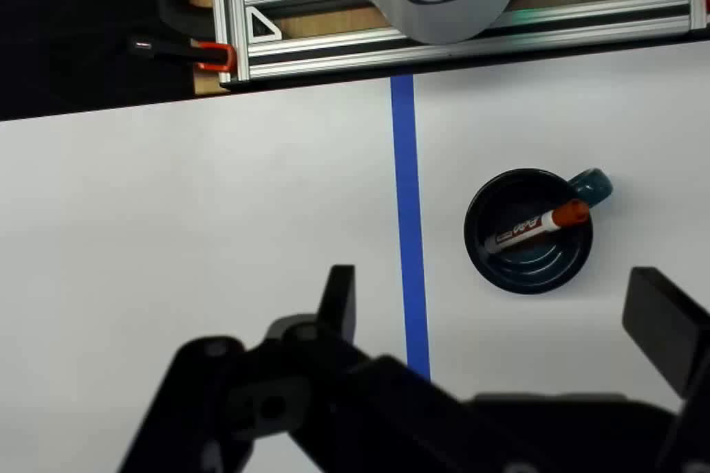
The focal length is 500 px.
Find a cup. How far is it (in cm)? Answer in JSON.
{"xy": [532, 267], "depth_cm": 44.3}
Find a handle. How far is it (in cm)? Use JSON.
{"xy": [591, 183], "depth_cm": 41.2}
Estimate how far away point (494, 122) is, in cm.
50.3
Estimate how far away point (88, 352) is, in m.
0.621
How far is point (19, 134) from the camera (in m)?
0.612
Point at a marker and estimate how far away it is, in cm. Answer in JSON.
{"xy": [569, 216], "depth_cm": 38.7}
